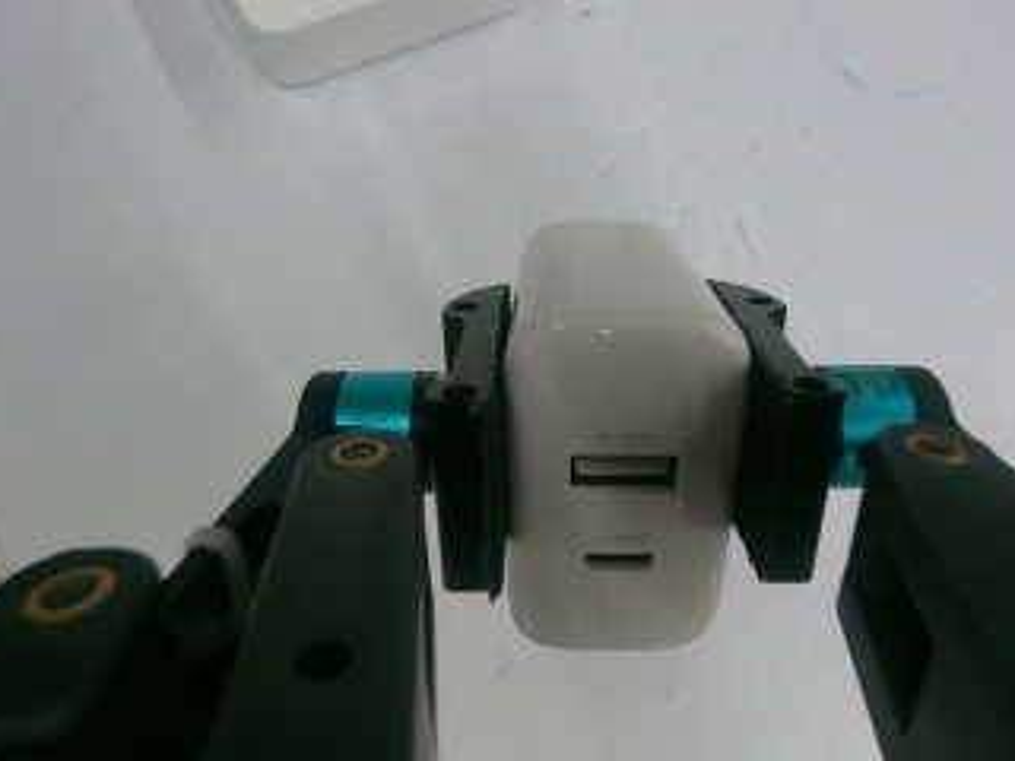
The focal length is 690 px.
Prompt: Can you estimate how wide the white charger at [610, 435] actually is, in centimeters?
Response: 3 cm

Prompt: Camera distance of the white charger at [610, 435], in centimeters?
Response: 9 cm

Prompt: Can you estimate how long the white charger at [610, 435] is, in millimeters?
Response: 69 mm

